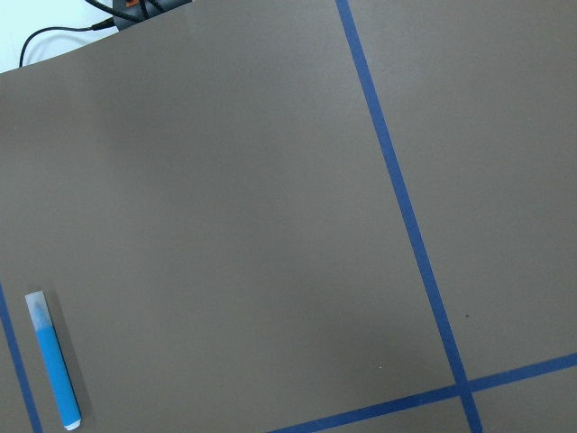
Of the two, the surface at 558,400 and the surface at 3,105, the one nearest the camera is the surface at 558,400.
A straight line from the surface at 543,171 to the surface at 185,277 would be 325 millimetres long.
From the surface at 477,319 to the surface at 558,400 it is 91 millimetres.
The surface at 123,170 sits 397 millimetres from the camera.
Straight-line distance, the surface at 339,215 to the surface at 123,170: 210 millimetres.
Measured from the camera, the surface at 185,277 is 387 millimetres away.
